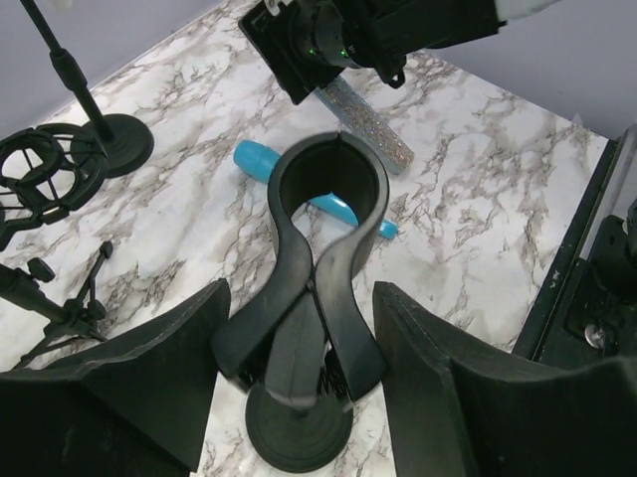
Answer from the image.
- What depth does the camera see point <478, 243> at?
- 51.2 centimeters
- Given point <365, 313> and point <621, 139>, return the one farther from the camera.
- point <621, 139>
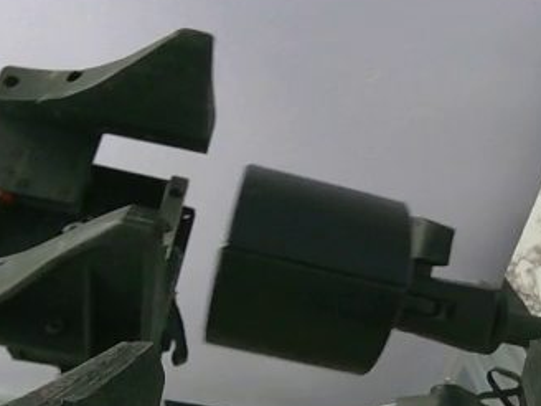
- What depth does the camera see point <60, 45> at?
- 71.0 centimeters
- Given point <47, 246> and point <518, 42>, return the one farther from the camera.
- point <518, 42>
